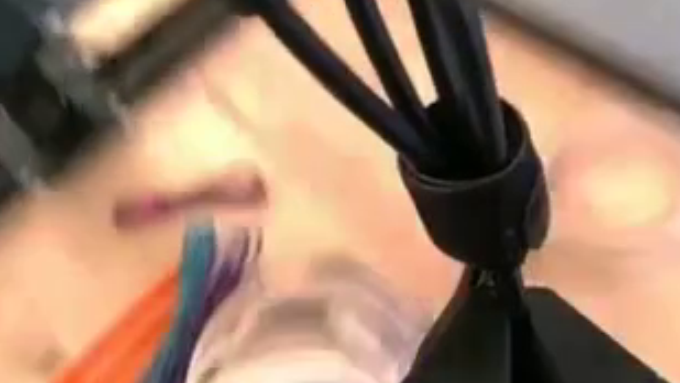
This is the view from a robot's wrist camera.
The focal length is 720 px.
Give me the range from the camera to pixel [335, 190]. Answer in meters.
~0.636 m

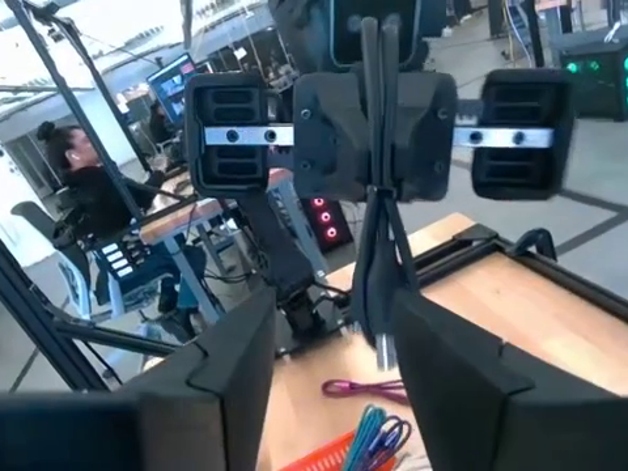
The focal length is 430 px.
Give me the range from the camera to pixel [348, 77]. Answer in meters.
~0.196 m

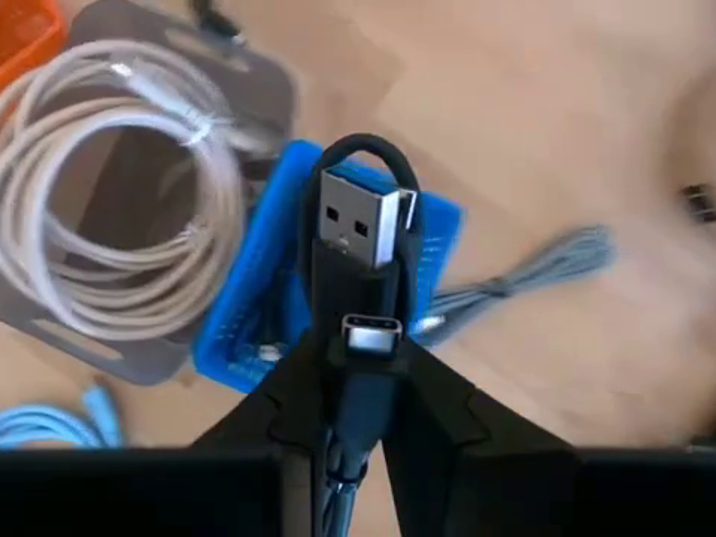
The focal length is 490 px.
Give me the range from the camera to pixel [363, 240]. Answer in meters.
~0.104 m

